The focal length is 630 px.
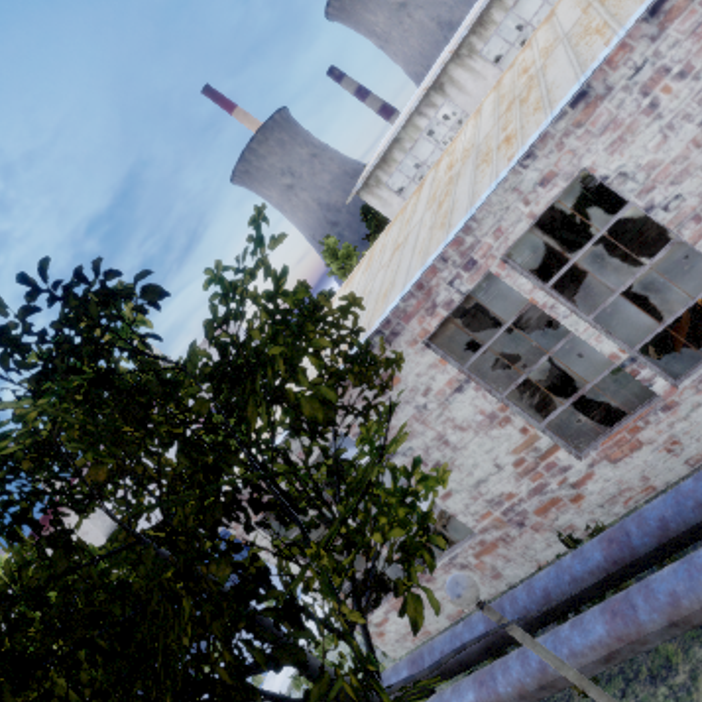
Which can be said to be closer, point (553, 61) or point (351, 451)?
point (553, 61)

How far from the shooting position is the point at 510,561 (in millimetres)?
12313

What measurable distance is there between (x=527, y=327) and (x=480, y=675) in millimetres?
13316

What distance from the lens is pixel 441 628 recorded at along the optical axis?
13.9 metres

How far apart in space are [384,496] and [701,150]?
5696mm

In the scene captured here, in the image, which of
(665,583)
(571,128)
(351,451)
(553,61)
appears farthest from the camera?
(351,451)

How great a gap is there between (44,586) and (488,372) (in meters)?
17.1

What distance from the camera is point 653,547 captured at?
812 centimetres

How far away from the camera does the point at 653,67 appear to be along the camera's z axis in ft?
23.8

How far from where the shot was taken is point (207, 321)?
4.98 metres

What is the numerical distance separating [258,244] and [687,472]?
8.71 meters

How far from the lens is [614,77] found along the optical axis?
24.4 ft

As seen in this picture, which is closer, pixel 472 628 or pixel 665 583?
pixel 665 583

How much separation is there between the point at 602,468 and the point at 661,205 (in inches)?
175

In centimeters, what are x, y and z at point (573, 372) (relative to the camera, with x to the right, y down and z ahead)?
(460, 33, 1359)

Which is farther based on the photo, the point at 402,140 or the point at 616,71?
the point at 402,140

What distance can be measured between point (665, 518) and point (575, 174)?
4.32 metres

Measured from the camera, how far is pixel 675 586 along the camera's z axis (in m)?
7.17

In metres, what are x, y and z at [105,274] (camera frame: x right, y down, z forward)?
(-1.67, -0.54, 4.14)

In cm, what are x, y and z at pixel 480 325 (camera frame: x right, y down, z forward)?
(267, -64, 1331)

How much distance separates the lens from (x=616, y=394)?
13.2 meters

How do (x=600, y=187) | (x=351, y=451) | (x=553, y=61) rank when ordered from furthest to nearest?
(x=351, y=451) > (x=600, y=187) > (x=553, y=61)

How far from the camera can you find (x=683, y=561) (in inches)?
285
